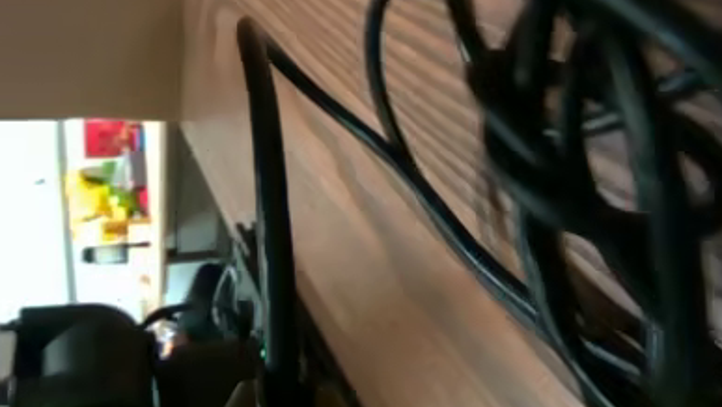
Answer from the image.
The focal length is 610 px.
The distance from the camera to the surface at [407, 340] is 10.4 in.
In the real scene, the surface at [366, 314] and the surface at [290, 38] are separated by 7.2 in, point to point.
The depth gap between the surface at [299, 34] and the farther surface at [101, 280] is 75.6 in.
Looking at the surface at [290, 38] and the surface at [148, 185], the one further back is the surface at [148, 185].
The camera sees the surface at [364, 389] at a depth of 12.1 in.
